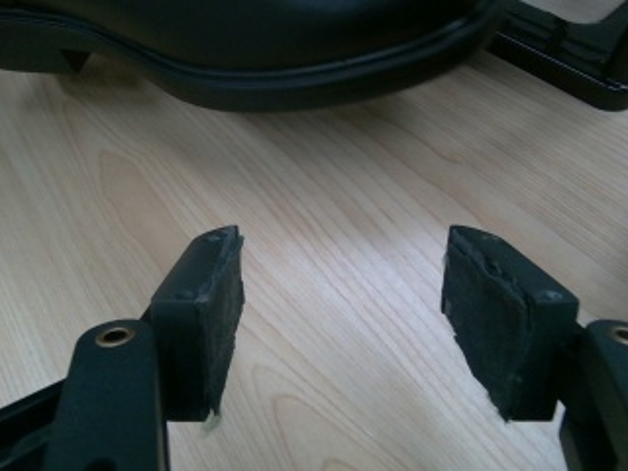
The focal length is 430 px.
Is the camera more than 0.09 m away from pixel (379, 407)? Yes or no?
Answer:
yes
Depth of pixel (4, 116) from the viewer, in m? Just the number.
Answer:
0.274
Is pixel (136, 311) nearer the camera than pixel (554, 450), or is it the reverse?
Answer:
pixel (554, 450)
